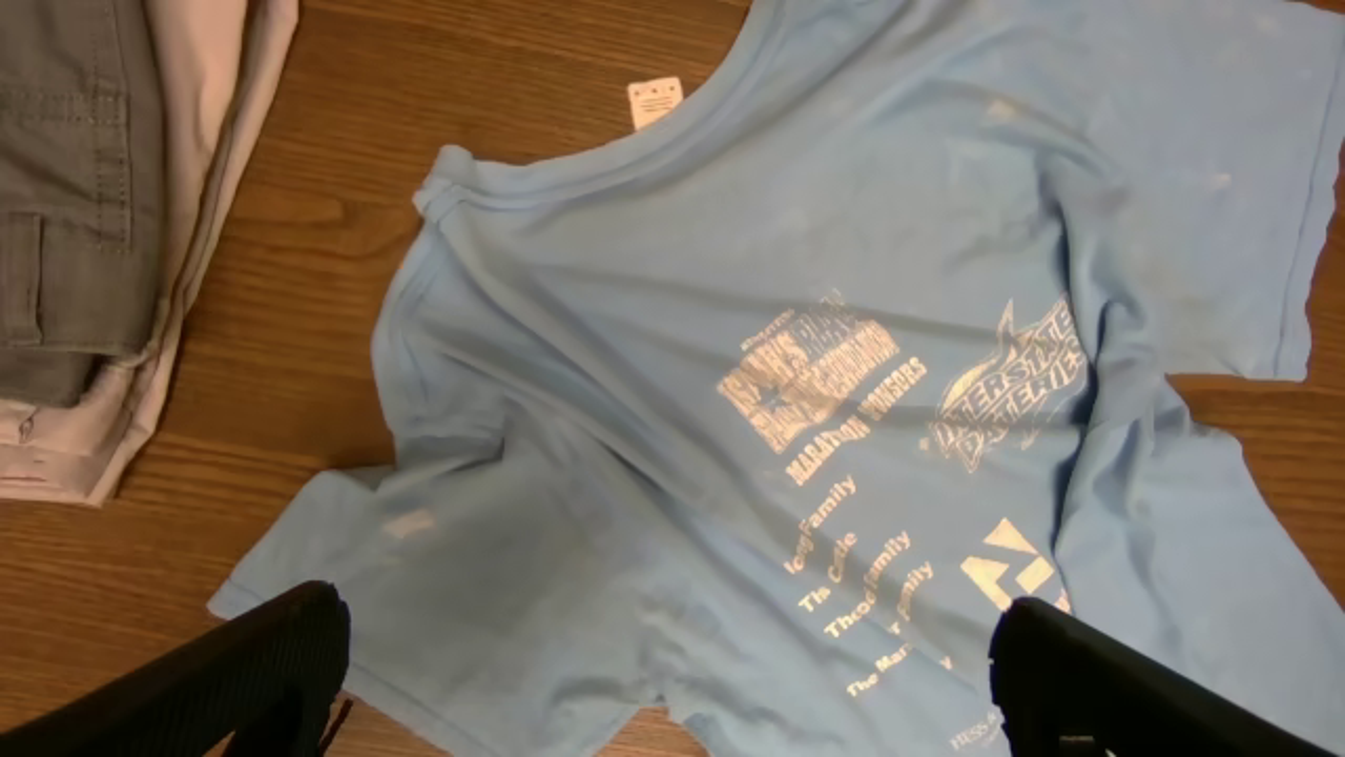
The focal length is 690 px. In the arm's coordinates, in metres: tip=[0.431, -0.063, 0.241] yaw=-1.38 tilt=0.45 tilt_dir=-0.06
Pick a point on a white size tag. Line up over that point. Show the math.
White size tag: at (656, 97)
Where the gripper would land: (614, 438)
Gap right in the image ≈ 0.019 m
Gap up in the image ≈ 0.167 m
Image right, in the arm's axes = (cos(yaw), sin(yaw)) = (cos(-1.38), sin(-1.38)) = (0.190, -0.982)
Image up, in the arm's axes = (-sin(yaw), cos(yaw)) = (0.982, 0.190)
Move = gap right * image right + gap up * image up = 0.019 * (0.190, -0.982) + 0.167 * (0.982, 0.190) = (0.168, 0.013) m
Target = tip + move = (0.431, -0.063) + (0.168, 0.013) = (0.599, -0.050) m
Length of the move = sqrt(0.168^2 + 0.013^2) = 0.169 m
Lined up to begin with (within 0.02 m)? 0.169 >= 0.02, so no
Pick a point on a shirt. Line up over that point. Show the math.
Shirt: at (841, 356)
Where the gripper would land: (614, 438)
Gap right in the image ≈ 0.115 m
Gap up in the image ≈ 0.041 m
Image right, in the arm's axes = (cos(yaw), sin(yaw)) = (cos(-1.38), sin(-1.38)) = (0.190, -0.982)
Image up, in the arm's axes = (-sin(yaw), cos(yaw)) = (0.982, 0.190)
Move = gap right * image right + gap up * image up = 0.115 * (0.190, -0.982) + 0.041 * (0.982, 0.190) = (0.062, -0.105) m
Target = tip + move = (0.431, -0.063) + (0.062, -0.105) = (0.493, -0.168) m
Length of the move = sqrt(0.062^2 + (-0.105)^2) = 0.122 m
Lined up to begin with (within 0.02 m)? 0.122 >= 0.02, so no
